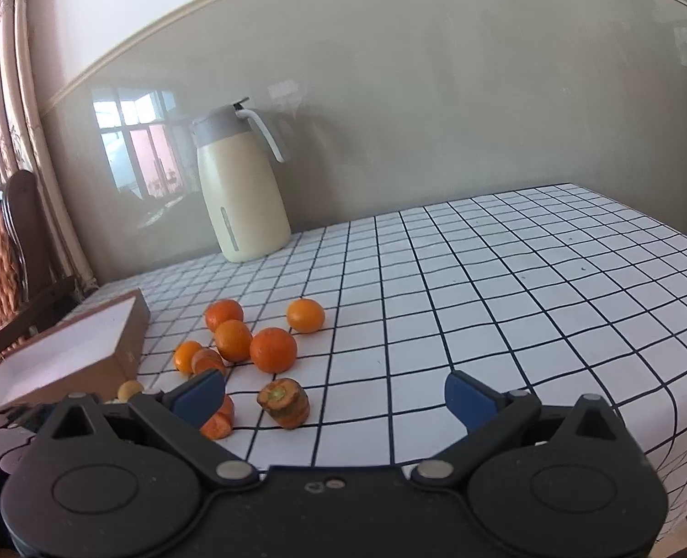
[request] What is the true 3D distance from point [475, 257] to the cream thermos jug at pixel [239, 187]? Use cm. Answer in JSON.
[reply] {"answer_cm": 37.2}
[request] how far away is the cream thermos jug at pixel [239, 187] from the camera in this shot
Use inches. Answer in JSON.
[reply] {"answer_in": 20.6}
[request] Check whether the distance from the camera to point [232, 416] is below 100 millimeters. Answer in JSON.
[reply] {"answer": false}
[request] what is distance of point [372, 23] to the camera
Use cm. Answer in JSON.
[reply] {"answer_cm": 50.9}
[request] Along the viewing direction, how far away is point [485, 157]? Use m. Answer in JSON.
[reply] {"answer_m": 0.596}
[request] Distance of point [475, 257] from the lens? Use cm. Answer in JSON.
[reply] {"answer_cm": 38.2}
